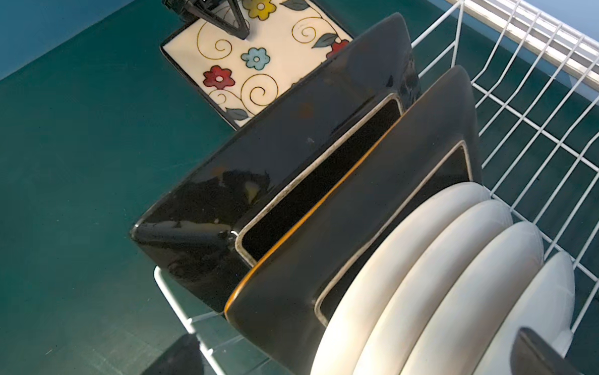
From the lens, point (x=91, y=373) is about 388 millimetres away.
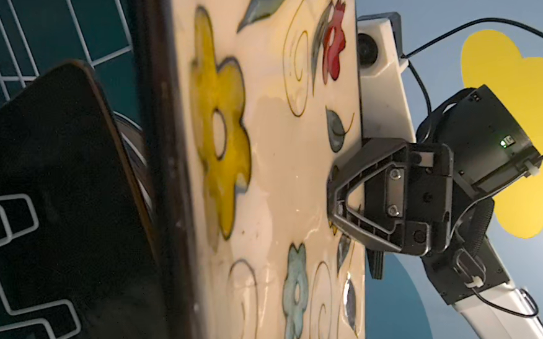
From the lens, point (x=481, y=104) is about 332 millimetres away.
